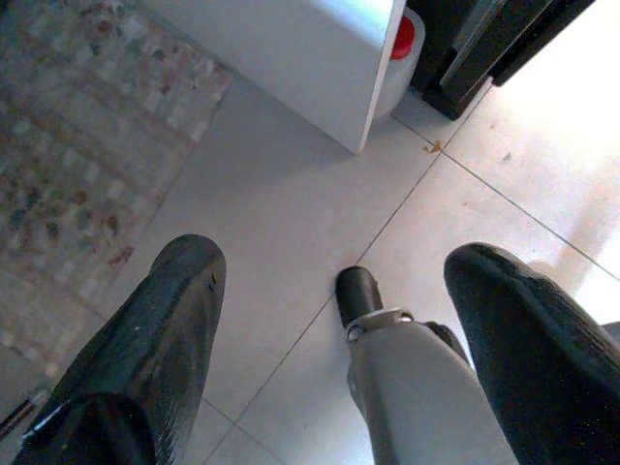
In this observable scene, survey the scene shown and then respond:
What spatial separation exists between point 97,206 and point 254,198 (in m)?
0.28

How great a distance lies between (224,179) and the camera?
2.168ft

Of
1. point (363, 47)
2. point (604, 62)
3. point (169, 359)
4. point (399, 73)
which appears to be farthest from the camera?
point (604, 62)

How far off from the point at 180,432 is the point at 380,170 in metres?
0.60

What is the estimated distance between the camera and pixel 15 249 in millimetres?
687

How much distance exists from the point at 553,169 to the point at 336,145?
34.6 cm

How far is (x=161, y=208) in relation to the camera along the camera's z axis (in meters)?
0.67

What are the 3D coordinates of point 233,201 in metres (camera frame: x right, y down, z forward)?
(-0.132, -0.050, 0.658)

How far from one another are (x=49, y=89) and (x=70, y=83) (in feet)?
0.13

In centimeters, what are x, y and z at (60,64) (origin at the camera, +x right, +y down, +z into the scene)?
(-44.1, -29.2, 68.3)

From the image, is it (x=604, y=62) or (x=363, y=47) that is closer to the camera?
(x=363, y=47)

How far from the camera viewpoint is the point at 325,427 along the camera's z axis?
2.102 feet

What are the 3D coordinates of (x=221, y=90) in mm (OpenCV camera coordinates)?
(-154, -237, 659)

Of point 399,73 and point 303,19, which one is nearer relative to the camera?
point 303,19

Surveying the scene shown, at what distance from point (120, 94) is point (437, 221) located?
0.57 m

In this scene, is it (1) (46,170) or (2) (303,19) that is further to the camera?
(1) (46,170)

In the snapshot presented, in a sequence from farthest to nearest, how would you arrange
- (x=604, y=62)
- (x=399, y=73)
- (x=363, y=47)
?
1. (x=604, y=62)
2. (x=399, y=73)
3. (x=363, y=47)

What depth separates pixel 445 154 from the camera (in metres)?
0.63

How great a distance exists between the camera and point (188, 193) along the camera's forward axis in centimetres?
66.6

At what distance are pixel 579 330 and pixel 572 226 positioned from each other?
662 mm

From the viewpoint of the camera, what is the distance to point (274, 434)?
0.65 m

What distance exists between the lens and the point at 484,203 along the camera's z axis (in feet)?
2.06

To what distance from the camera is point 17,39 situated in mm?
689
